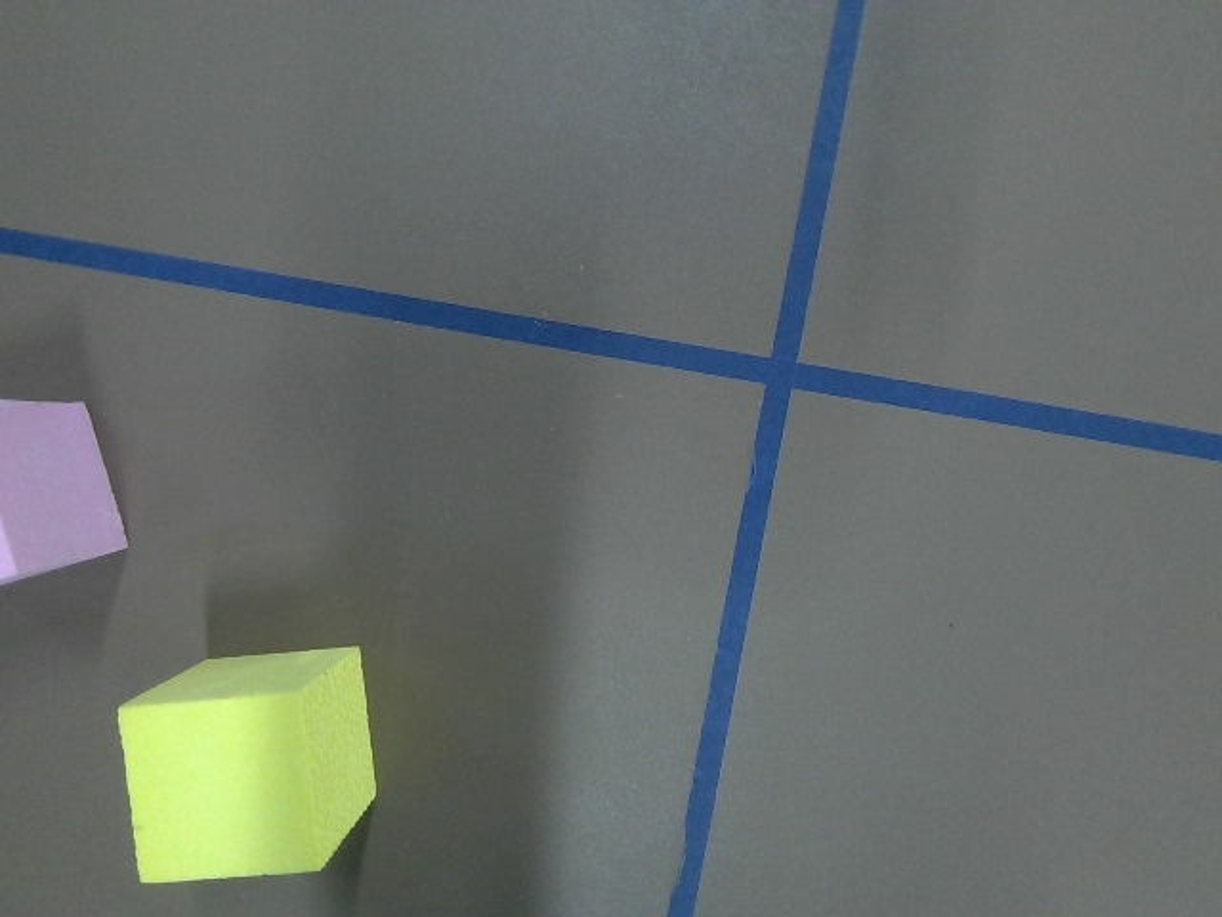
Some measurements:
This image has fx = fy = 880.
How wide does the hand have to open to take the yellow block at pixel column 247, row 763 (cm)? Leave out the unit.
8.7

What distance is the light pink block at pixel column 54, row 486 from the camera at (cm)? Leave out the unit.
31.7

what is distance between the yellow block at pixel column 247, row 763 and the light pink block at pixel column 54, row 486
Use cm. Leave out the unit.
12.6

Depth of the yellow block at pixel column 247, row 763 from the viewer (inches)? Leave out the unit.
11.2

